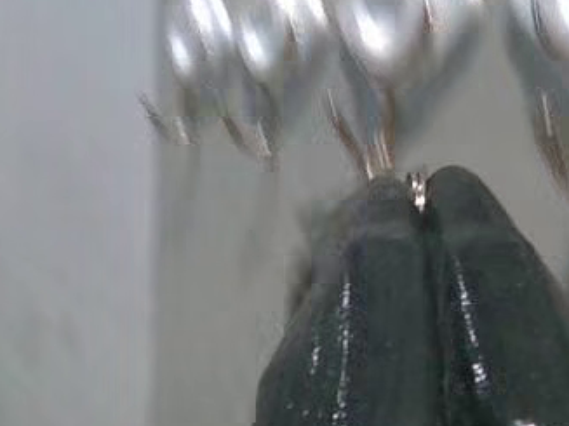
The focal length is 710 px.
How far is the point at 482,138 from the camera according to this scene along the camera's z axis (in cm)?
15.3

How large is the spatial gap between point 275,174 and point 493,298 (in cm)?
16.9

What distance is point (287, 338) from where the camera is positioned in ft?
0.234

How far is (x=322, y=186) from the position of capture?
0.689 feet

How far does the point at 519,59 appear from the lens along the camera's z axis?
142mm

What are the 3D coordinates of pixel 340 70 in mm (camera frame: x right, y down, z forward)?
(16, -40, 197)

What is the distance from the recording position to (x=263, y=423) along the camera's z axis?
65 mm

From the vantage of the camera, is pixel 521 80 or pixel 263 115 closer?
pixel 521 80

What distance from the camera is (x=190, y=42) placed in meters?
0.270

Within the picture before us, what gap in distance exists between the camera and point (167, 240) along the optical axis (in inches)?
12.40

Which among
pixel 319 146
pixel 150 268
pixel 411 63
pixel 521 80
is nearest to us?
pixel 521 80

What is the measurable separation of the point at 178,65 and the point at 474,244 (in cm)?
23.6

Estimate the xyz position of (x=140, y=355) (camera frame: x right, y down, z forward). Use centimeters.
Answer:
(-6.7, 6.7, 35.4)

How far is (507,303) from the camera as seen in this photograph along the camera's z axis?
0.216 feet

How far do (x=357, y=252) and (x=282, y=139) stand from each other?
156mm

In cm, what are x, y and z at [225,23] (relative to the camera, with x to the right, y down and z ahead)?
(-2.0, -6.6, 24.7)

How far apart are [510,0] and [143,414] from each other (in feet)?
0.911

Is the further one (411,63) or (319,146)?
(319,146)

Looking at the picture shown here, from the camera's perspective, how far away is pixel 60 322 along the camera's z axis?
1.583ft

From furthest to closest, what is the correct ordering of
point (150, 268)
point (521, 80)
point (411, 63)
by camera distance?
1. point (150, 268)
2. point (411, 63)
3. point (521, 80)

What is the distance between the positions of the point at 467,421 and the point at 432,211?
0.027 metres

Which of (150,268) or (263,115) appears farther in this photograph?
(150,268)

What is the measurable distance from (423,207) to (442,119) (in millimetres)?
86
